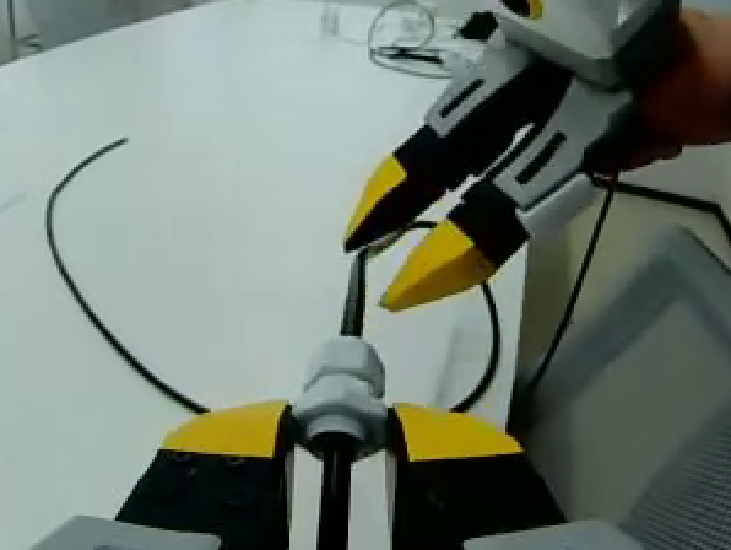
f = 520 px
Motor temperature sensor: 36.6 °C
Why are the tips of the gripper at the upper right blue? They're not blue; they're yellow.
What depth does the camera see the gland at column 337, row 389 at? 11.5 cm.
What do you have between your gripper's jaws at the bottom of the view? A light grey cable gland
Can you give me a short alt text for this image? Yellow-tipped grippers work with a black cable and a grey fitting above a white table.
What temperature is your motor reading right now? 36.6 °C
